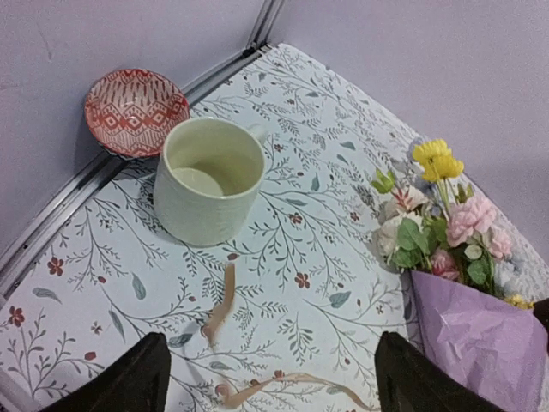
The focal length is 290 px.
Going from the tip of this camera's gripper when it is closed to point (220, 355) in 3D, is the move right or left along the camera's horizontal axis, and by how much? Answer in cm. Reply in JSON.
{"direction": "left", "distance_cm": 4.7}

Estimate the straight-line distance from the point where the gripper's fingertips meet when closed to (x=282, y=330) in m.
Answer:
0.191

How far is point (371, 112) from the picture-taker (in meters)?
0.545

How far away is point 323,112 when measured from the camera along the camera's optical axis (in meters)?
0.477

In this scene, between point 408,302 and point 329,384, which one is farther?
point 408,302

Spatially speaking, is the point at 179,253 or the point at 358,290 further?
the point at 358,290

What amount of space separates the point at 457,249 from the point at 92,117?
45.4 cm

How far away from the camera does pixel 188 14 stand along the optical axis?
1.047 ft

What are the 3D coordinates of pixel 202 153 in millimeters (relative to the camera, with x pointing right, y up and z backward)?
(-73, 51, -295)

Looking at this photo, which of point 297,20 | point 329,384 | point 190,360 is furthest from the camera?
point 297,20

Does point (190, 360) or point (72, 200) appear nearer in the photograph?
point (190, 360)

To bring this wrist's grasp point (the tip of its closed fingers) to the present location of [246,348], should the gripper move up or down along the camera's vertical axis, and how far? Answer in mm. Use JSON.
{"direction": "down", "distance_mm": 83}

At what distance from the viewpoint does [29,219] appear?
0.790 feet

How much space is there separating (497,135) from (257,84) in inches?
20.20

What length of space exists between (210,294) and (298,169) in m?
0.202

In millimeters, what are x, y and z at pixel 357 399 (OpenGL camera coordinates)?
(91, -210, -254)

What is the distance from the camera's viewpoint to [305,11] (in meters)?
0.505

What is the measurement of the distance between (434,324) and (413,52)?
0.478 m

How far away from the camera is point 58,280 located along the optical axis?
211 millimetres

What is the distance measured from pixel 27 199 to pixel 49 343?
155 millimetres

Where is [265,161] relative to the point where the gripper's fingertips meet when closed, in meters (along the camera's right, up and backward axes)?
(-0.006, 0.087, -0.162)

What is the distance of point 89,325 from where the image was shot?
8.05 inches

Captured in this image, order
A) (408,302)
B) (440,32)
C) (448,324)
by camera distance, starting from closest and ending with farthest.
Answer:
(448,324) < (408,302) < (440,32)

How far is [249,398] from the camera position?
0.734ft

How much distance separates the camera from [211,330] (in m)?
0.245

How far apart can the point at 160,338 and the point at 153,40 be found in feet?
1.107

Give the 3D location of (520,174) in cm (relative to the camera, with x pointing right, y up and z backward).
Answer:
(58.1, 6.5, -51.3)
